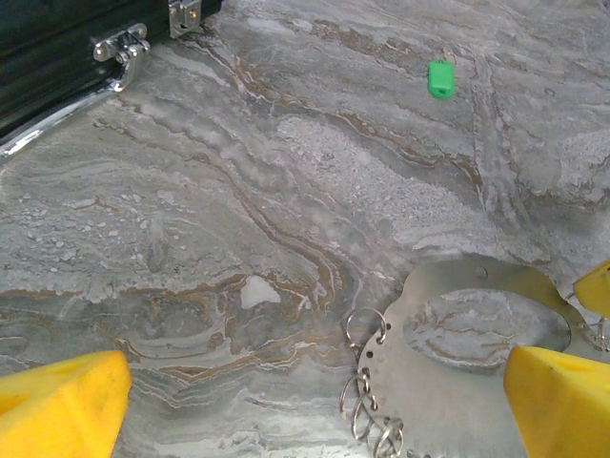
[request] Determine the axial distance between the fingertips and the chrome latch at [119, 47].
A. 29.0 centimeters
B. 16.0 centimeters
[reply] B. 16.0 centimeters
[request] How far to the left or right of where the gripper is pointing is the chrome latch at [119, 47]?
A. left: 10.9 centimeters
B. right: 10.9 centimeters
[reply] A. left: 10.9 centimeters
